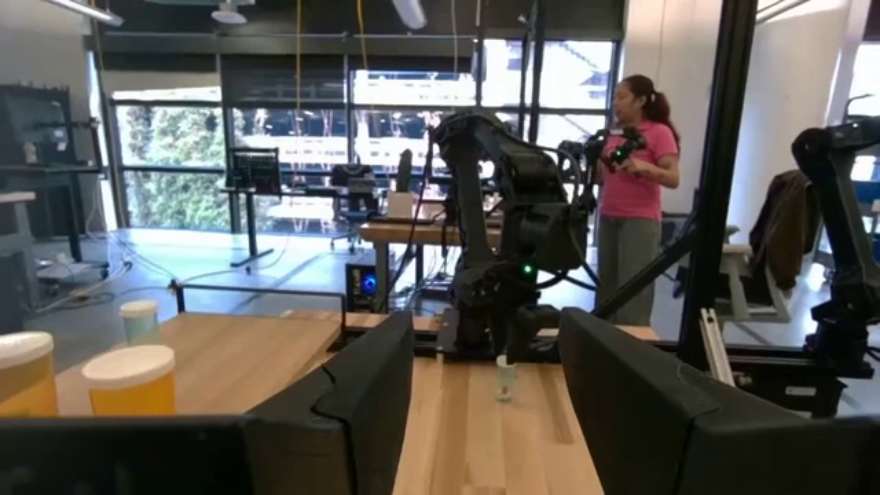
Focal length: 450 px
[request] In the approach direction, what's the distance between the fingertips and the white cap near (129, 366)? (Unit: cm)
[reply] 12.0 cm.
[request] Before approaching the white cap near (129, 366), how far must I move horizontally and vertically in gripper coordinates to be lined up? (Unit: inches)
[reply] Left 7.6 in / down 3.7 in.
